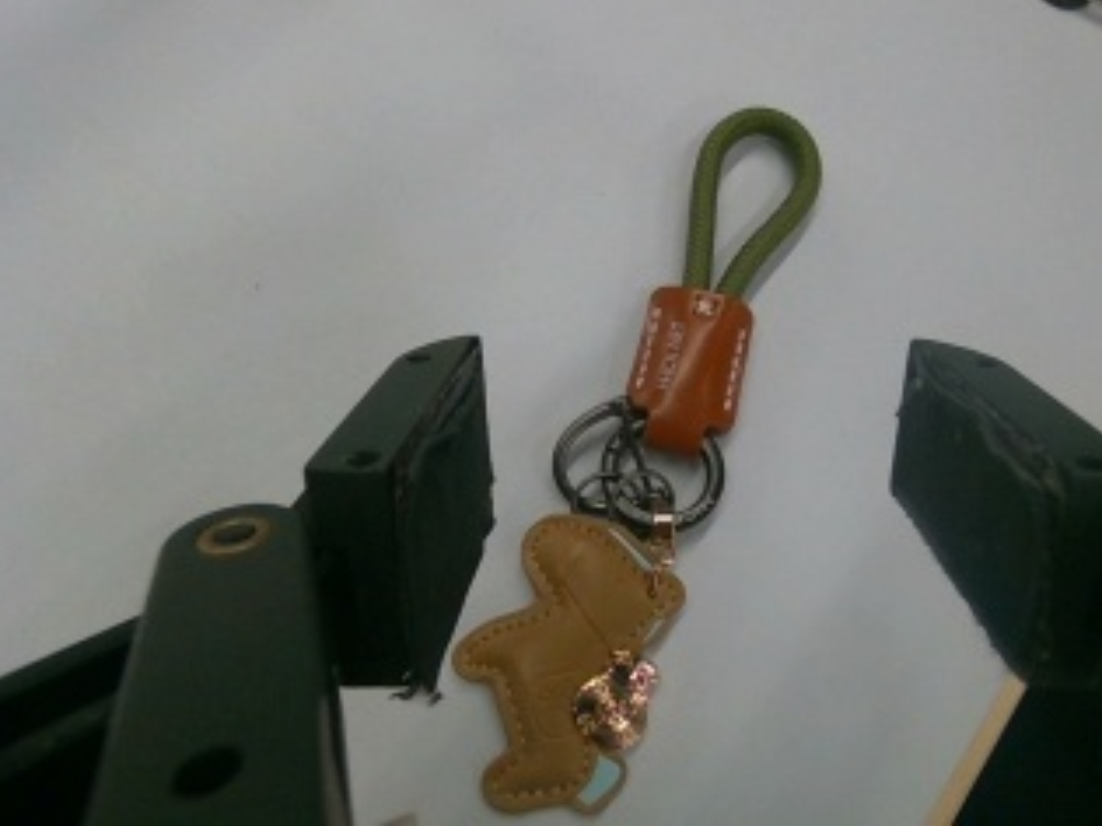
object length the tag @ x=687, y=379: 4 cm.
